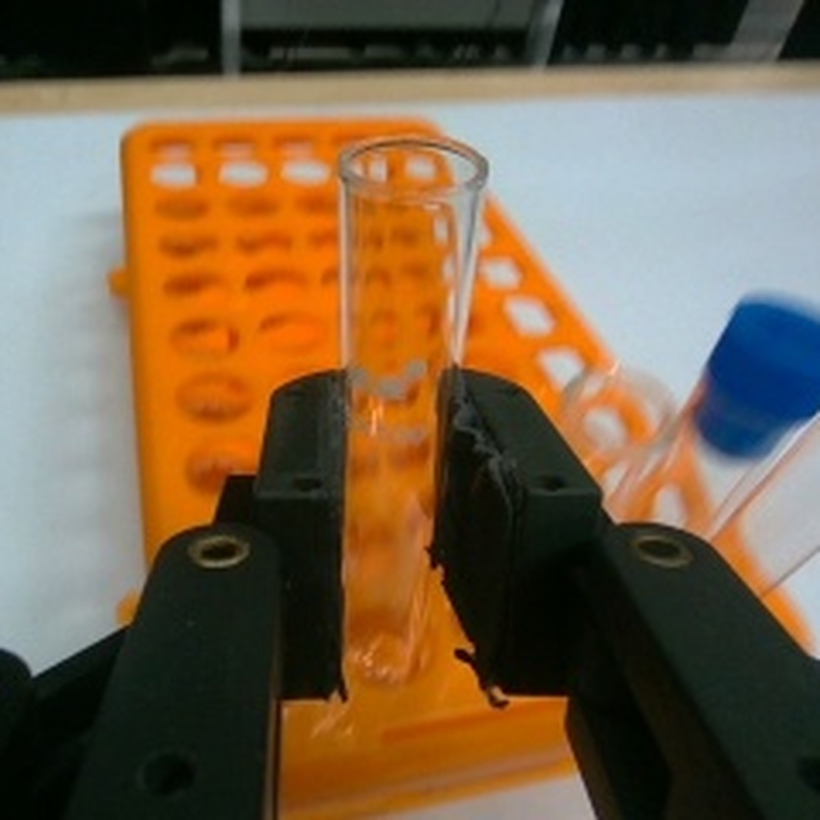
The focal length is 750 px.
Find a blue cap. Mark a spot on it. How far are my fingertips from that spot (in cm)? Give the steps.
Where the fingertips would meet: pixel (388, 460), depth: about 11.4 cm
Blue cap: pixel (780, 363), depth: about 9.4 cm
Ahead = object depth - fingertip depth = 9.4 - 11.4 = -2.0 cm
Right of the fingertips: about 4.9 cm
Down from the fingertips: about -1.4 cm
Total distance = sqrt(ahead^2 + right^2 + down^2) = sqrt((-2.0)^2 + 4.9^2 + (-1.4)^2) = 5.5 cm
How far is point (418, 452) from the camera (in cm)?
8.2
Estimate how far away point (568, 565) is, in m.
0.075
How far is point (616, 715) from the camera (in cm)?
6.9
